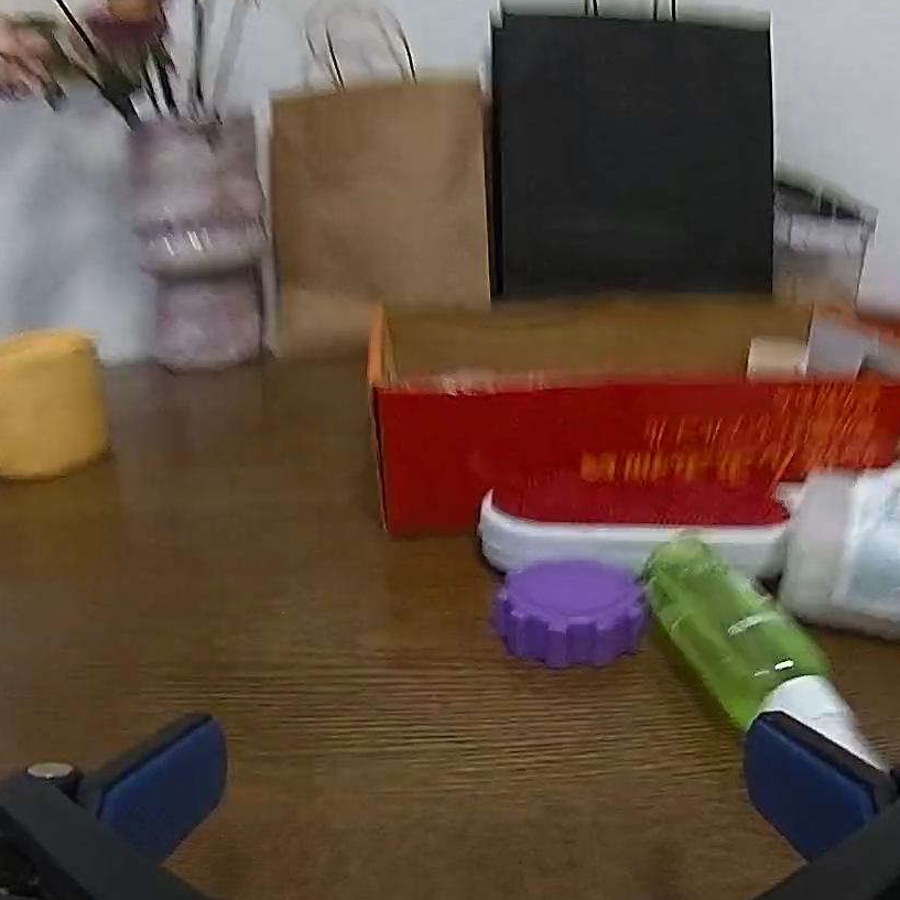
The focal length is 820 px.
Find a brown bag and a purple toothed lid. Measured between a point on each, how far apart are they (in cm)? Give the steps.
Brown bag: at (378, 166), depth ≈ 71.3 cm
Purple toothed lid: at (561, 615), depth ≈ 27.4 cm
Offset in the image plane ≈ 38.2 cm
Depth offset = 71.3 − 27.4 = 43.9 cm
Straight-line distance = √(offset in the image plane² + depth offset²) = √(38.2² + 43.9²) = 58.2 cm
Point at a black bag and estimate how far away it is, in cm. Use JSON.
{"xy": [635, 127], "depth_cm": 66.5}
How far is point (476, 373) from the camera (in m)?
0.57
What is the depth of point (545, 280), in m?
0.71
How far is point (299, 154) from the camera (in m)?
0.72
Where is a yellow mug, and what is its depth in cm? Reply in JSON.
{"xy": [35, 400], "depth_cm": 44.8}
